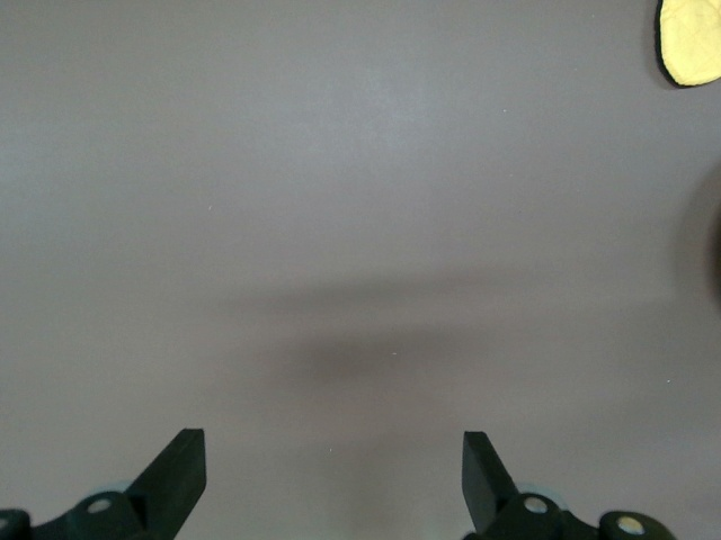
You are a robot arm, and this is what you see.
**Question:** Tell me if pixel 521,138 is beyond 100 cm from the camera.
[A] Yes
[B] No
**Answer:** B

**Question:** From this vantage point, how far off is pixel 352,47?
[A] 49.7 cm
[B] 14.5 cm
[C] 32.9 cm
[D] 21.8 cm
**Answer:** A

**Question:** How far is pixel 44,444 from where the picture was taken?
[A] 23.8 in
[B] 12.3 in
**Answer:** A

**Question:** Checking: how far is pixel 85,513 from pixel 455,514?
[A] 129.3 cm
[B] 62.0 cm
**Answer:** B

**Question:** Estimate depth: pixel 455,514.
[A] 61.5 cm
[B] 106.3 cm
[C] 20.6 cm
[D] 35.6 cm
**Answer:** A

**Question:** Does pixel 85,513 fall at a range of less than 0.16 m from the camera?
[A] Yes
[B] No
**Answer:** A

